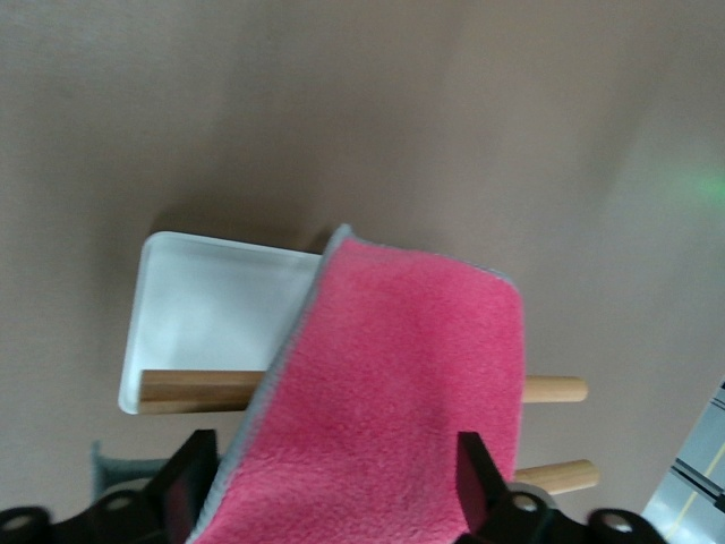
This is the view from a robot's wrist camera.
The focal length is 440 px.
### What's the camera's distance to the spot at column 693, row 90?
~36.6 cm.

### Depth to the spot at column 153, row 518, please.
~10.0 cm.

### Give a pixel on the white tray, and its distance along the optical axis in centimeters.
column 214, row 306, 24.5 cm

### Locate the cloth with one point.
column 385, row 385

